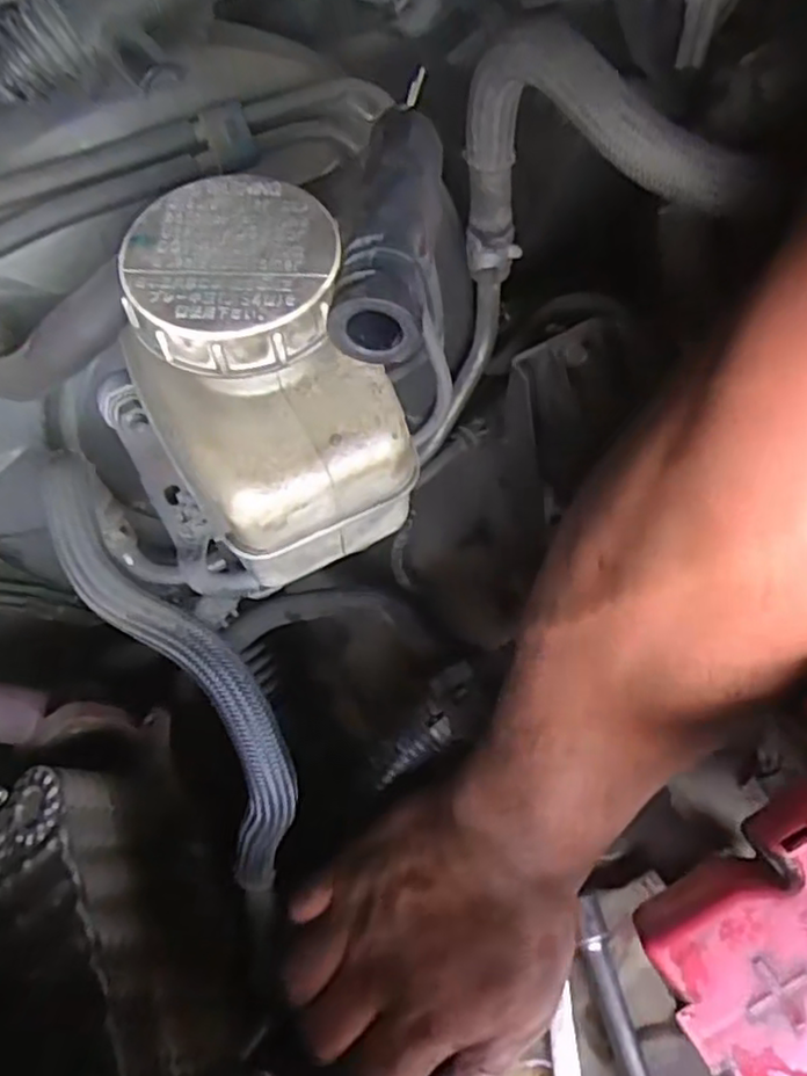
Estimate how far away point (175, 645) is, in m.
0.248
